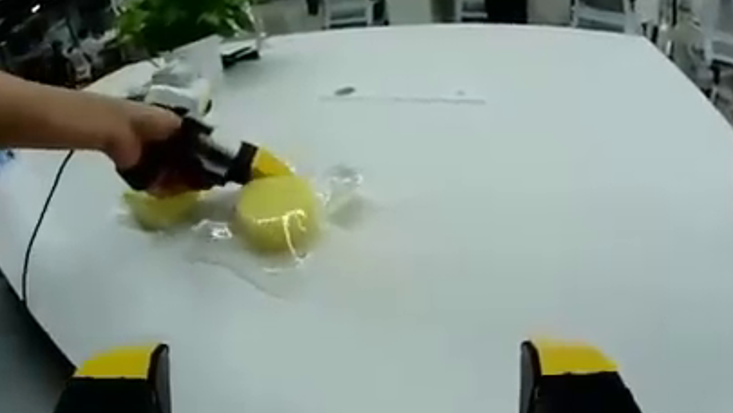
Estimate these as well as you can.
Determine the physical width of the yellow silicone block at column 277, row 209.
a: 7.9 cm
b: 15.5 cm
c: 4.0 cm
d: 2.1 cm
a
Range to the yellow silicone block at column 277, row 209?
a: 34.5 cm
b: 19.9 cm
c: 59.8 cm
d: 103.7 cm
a
